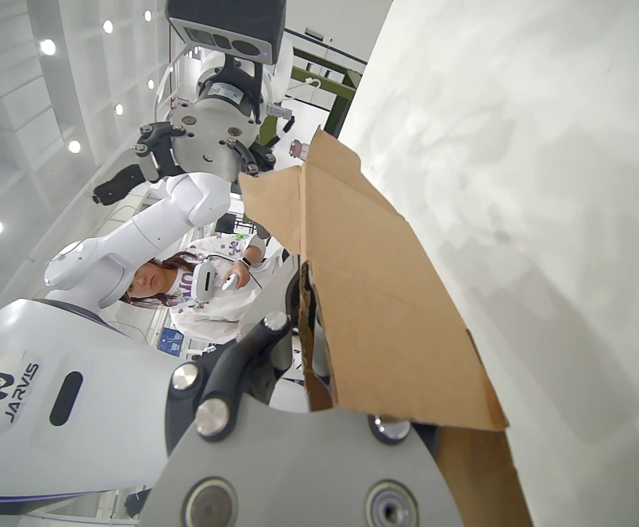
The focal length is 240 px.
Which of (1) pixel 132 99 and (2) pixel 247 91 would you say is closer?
(2) pixel 247 91

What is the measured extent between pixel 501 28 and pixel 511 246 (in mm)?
197

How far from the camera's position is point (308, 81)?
2.127 ft

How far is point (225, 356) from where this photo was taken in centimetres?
7.3

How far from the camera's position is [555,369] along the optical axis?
13.3cm

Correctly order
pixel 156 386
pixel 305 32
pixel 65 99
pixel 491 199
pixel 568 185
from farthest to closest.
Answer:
1. pixel 65 99
2. pixel 305 32
3. pixel 156 386
4. pixel 491 199
5. pixel 568 185

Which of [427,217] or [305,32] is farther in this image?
[305,32]

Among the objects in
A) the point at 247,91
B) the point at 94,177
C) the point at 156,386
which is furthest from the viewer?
the point at 94,177

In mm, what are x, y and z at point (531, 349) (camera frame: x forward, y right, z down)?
(149, 144, 68)

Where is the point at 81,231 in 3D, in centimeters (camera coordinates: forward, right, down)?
(413.5, -431.1, -28.1)

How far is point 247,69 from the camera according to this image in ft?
0.697

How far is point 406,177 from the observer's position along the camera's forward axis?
0.307m

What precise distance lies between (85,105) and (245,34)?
584.0 centimetres

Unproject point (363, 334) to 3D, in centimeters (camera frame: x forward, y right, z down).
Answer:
(7.6, 1.5, 2.8)

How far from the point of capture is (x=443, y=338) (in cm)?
8.9

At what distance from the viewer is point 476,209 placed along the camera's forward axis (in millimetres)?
206

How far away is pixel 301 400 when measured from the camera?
53.0 centimetres

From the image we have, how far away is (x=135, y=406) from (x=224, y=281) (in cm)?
60.9

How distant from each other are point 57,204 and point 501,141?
5.790m

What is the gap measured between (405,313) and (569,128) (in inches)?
6.86

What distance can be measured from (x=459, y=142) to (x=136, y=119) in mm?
6880

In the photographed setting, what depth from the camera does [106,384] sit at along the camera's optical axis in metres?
0.331

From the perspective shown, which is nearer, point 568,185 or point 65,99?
point 568,185
